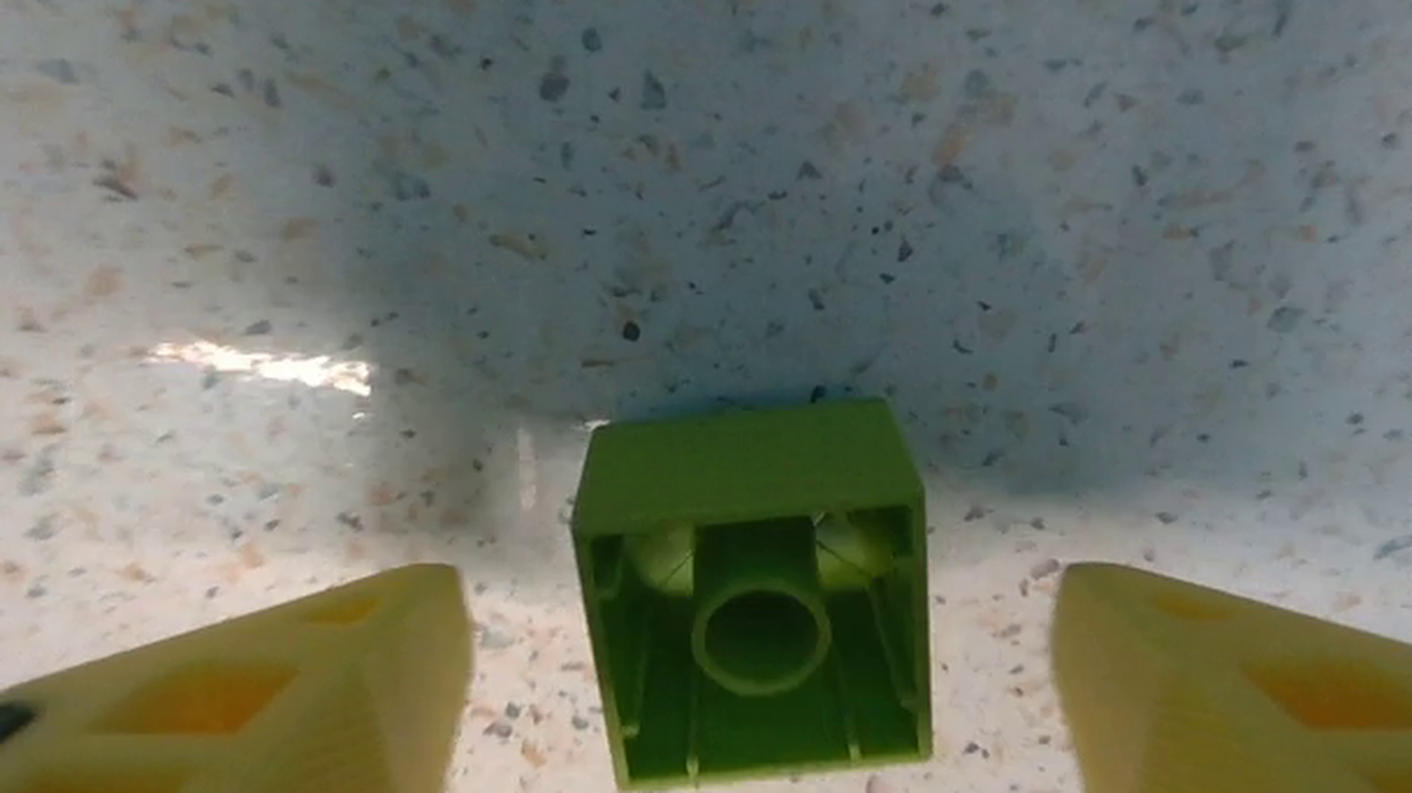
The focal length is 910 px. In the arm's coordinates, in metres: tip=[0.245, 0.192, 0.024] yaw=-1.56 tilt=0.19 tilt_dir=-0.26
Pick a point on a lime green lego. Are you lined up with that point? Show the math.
Lime green lego: pixel (747, 492)
Where the gripper would land: (758, 608)
Gap right in the image: about -0.002 m
Gap up in the image: about 0.016 m
Image right, in the arm's axes = (cos(yaw), sin(yaw)) = (cos(-1.56), sin(-1.56)) = (0.011, -1.000)
Image up, in the arm's axes = (-sin(yaw), cos(yaw)) = (1.000, 0.011)
Move = gap right * image right + gap up * image up = -0.002 * (0.011, -1.000) + 0.016 * (1.000, 0.011) = (0.016, 0.002) m
Target = tip + move = (0.245, 0.192) + (0.016, 0.002) = (0.261, 0.194) m
Distance to move = sqrt(0.016^2 + 0.002^2) = 0.016 m
Lined up (within 0.02 m)? 0.016 < 0.02, so yes
